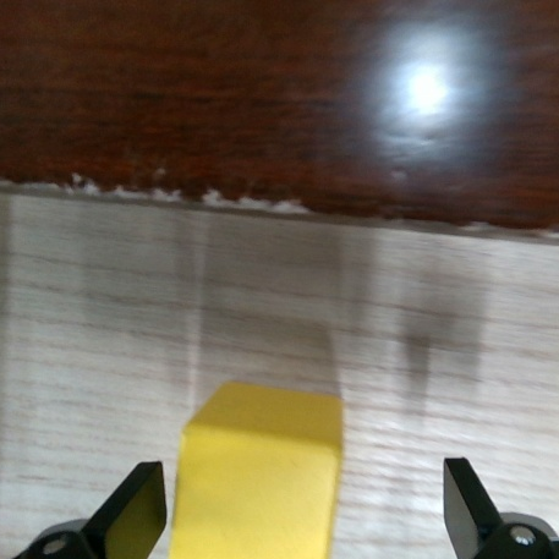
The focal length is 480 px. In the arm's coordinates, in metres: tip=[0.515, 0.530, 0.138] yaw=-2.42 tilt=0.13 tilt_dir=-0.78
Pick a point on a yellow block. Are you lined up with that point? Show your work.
Yellow block: pixel (263, 483)
Spot straight below the gripper: (304, 467)
Offset right in the picture ≈ -0.009 m
Offset up in the picture ≈ 0.004 m
Picture right, in the arm's axes = (cos(yaw), sin(yaw)) = (cos(-2.42), sin(-2.42)) = (-0.751, -0.661)
Picture up, in the arm's axes = (-sin(yaw), cos(yaw)) = (0.661, -0.751)
Move = offset right × picture right + offset up × picture up = -0.009 × (-0.751, -0.661) + 0.004 × (0.661, -0.751) = (0.009, 0.003) m
Goal = tip + move = (0.515, 0.530) + (0.009, 0.003) = (0.524, 0.533) m
Length of the move = √(0.009² + 0.003²) = 0.009 m
Lined up (within 0.02 m)? 0.009 < 0.02, so yes
